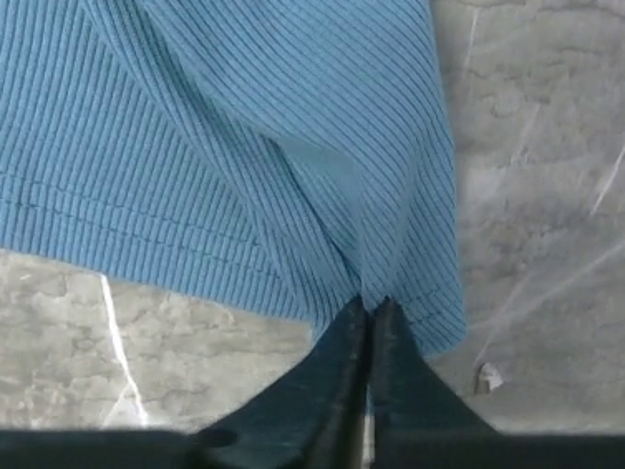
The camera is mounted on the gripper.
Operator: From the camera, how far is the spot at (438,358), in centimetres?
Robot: The depth is 15.8 cm.
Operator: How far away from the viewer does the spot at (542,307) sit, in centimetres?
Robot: Looks like 15.2 cm.
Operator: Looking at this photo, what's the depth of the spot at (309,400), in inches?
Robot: About 3.6 in.
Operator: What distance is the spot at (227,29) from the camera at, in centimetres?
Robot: Looks like 12.0 cm.
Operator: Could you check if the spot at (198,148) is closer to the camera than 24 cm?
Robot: Yes.
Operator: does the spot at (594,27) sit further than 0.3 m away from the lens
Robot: No.
